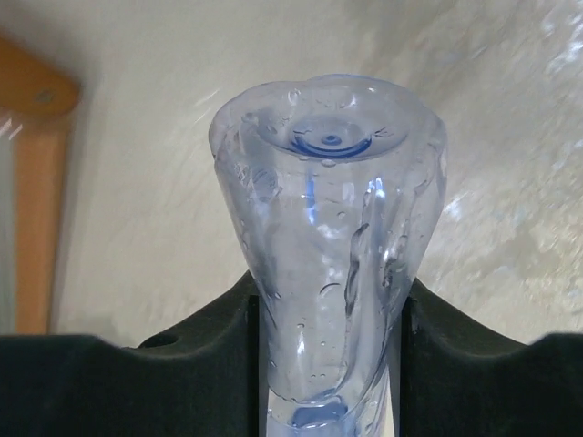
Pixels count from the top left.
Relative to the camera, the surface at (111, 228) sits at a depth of 25.8 cm.
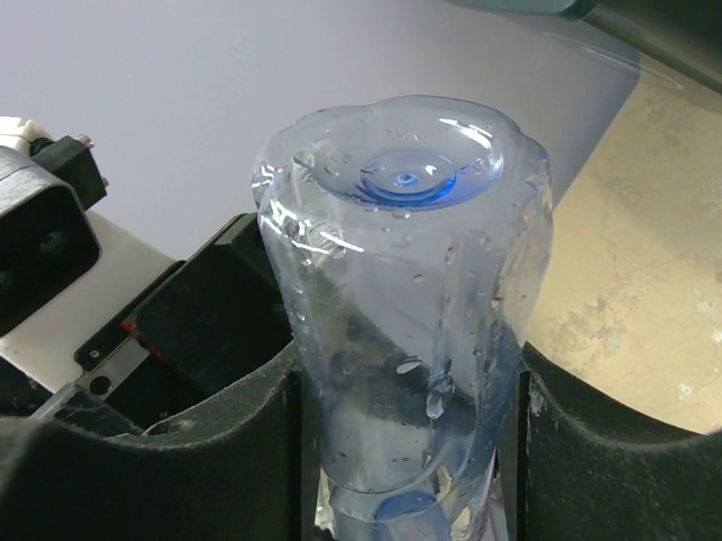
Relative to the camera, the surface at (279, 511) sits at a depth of 8.1 cm.
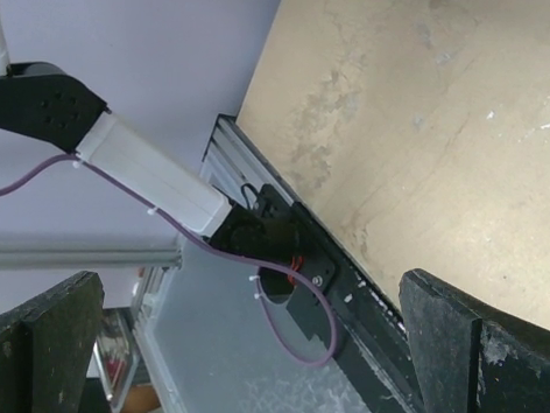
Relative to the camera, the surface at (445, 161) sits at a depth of 53.0 cm.
